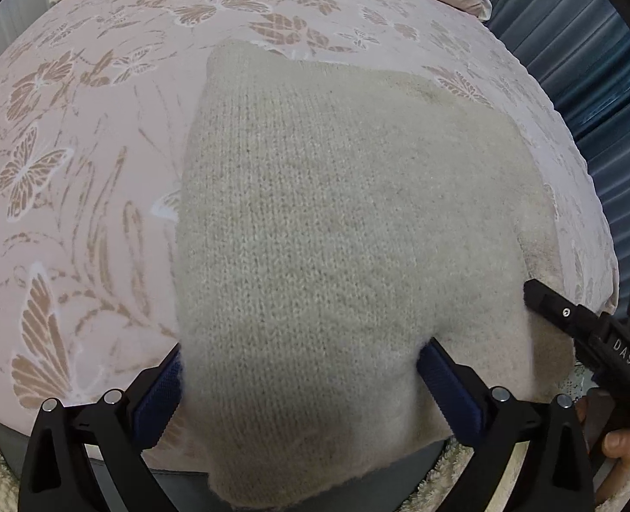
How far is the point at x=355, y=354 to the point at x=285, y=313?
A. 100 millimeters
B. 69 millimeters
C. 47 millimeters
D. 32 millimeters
D. 32 millimeters

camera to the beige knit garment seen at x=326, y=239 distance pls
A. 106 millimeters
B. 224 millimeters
A. 106 millimeters

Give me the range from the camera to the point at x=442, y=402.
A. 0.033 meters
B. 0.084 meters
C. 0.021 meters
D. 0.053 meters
B. 0.084 meters

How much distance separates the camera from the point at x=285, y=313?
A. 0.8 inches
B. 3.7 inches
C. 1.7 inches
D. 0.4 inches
B. 3.7 inches

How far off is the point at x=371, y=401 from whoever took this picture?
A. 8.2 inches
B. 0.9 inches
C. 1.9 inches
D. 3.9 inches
D. 3.9 inches

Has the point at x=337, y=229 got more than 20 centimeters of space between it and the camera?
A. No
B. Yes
A. No

